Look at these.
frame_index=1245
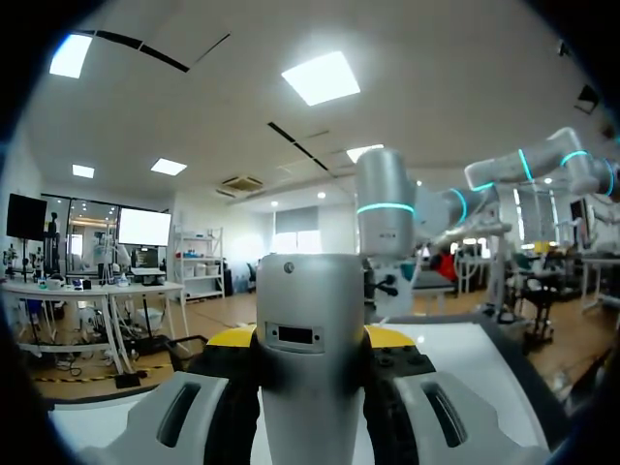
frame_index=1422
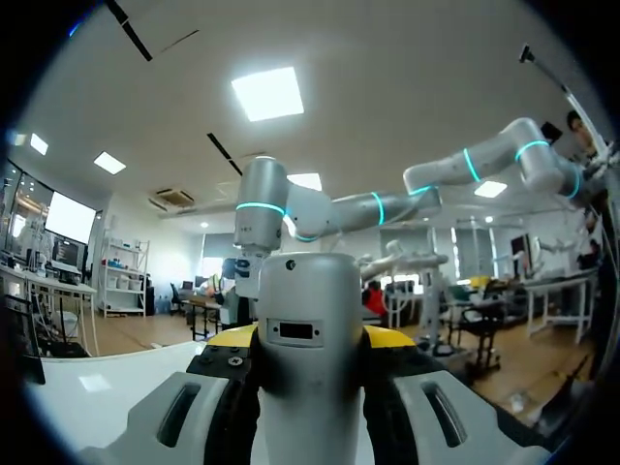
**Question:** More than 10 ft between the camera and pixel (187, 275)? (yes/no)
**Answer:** Yes.

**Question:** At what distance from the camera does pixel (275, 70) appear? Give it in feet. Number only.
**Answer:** 4.1

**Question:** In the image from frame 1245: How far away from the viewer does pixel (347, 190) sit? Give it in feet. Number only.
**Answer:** 15.3

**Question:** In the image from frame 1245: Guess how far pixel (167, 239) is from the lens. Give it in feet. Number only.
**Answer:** 5.9

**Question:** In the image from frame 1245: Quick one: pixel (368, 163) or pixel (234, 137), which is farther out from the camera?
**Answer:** pixel (234, 137)

